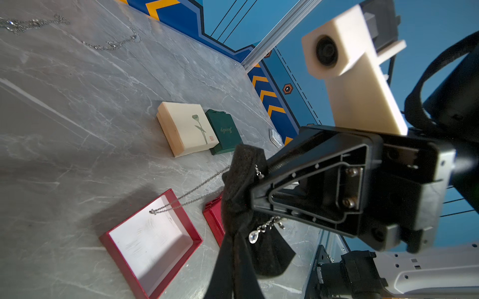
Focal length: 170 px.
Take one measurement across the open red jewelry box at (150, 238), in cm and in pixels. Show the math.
Real size ≈ 8.7 cm
Edge pixels: (133, 214), (176, 276)
Size in the image = √((176 − 133)² + (276 − 214)²) = 75 px
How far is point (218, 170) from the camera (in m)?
0.357
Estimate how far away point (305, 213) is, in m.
0.115
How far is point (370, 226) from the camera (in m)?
0.109
